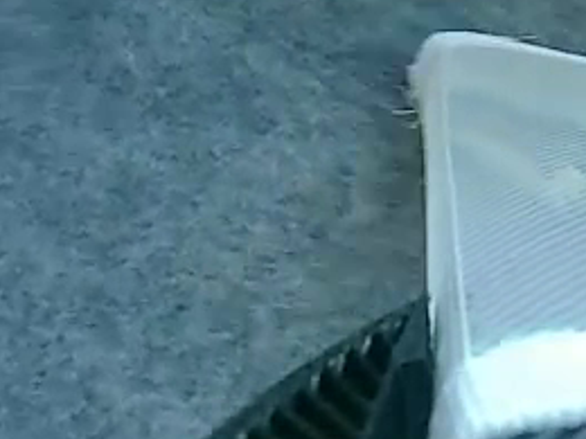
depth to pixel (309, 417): 114 millimeters.
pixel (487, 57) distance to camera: 295 millimeters.
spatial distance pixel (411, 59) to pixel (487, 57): 23 millimeters.
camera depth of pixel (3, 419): 279 millimeters.
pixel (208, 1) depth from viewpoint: 310 millimeters.
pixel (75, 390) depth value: 280 millimeters.
